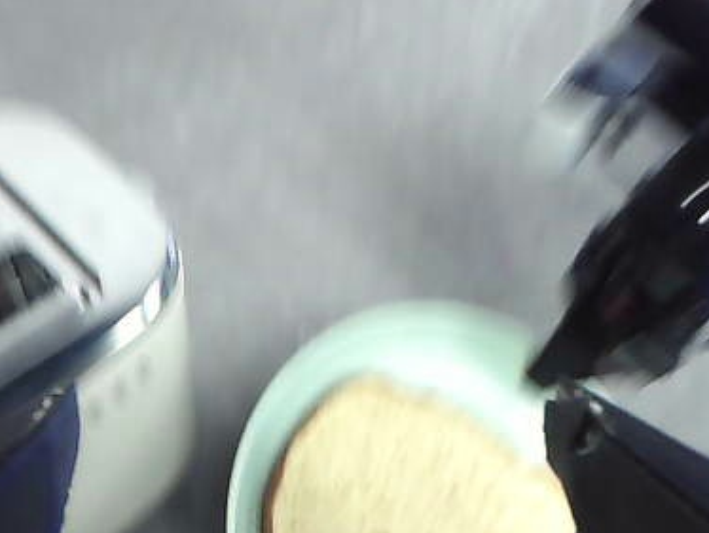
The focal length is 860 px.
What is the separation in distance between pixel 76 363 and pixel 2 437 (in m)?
0.223

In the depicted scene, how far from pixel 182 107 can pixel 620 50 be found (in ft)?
1.364

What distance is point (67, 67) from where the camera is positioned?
67.7cm

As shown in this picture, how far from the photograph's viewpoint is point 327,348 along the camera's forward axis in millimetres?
539

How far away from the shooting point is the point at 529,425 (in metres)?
0.527

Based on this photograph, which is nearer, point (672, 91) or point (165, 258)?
point (672, 91)

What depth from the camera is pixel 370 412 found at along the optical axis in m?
0.505

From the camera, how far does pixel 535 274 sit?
0.602 metres

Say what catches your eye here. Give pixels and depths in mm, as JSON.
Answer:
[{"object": "plate", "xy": [253, 482], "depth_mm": 479}, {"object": "toaster", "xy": [124, 349], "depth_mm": 338}]

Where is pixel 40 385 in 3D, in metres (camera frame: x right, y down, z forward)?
(-0.116, 0.044, 0.315)

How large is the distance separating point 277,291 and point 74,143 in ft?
0.708

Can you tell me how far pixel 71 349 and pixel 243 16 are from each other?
0.482m

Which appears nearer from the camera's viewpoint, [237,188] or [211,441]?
[211,441]

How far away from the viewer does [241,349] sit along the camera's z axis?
0.544 meters

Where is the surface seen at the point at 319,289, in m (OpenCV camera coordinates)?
(-0.024, 0.015, 0.577)

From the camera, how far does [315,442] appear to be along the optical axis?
19.32 inches

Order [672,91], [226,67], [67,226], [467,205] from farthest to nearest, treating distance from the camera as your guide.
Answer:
1. [226,67]
2. [467,205]
3. [67,226]
4. [672,91]

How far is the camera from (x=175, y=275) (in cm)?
35.9
